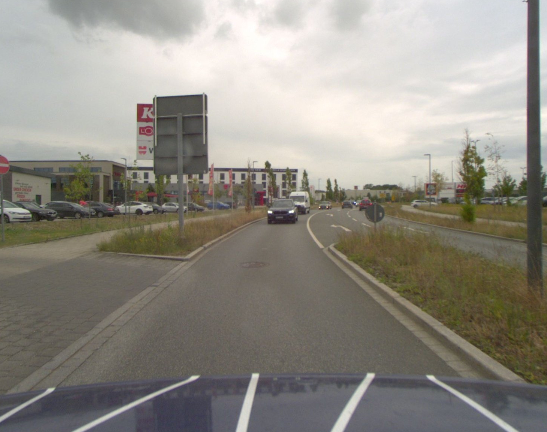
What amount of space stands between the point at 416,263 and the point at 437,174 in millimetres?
45285

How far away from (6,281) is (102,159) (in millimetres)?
69006

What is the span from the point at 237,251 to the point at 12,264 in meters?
6.09

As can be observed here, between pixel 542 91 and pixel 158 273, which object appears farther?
pixel 158 273

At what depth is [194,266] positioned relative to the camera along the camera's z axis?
8810 mm

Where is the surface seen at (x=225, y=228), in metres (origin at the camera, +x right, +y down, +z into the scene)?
(-2.38, 0.58, 16.51)

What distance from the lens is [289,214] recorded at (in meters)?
23.1

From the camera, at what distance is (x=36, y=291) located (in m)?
6.10

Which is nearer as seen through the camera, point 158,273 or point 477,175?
point 158,273

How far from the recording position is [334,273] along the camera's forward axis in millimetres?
7707

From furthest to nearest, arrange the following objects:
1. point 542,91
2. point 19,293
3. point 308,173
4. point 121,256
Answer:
1. point 308,173
2. point 121,256
3. point 19,293
4. point 542,91

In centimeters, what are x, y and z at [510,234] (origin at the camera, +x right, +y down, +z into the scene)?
(1060, 80, 1594)

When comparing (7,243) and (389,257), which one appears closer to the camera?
(389,257)

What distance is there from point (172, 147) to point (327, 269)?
9.84 m

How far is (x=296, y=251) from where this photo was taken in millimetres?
10960

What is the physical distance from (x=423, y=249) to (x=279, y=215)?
15.0 m

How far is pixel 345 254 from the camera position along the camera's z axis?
8.73m

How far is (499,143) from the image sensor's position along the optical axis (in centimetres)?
2867

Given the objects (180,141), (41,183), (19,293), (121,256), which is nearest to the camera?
(19,293)

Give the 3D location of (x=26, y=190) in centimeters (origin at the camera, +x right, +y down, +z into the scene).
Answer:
(-3528, -363, 4667)

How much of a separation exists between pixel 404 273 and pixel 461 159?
14.9m

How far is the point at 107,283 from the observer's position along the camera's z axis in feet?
22.4

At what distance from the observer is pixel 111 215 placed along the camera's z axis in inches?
1228
